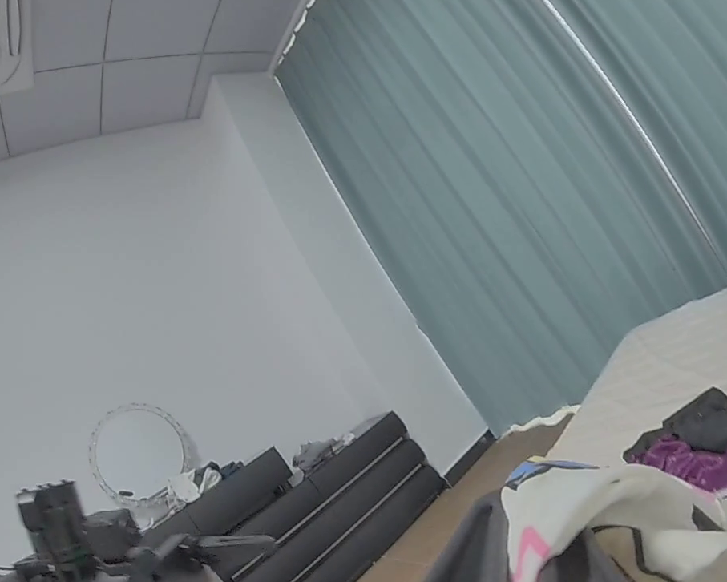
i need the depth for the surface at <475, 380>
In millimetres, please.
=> 2373 millimetres.
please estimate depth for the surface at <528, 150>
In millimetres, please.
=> 1610 millimetres.
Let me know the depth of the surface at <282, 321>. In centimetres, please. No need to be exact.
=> 262 centimetres.
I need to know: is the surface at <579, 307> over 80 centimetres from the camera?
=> Yes.
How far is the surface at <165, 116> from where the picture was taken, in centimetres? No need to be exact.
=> 277 centimetres.
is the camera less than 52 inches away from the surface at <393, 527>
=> No.
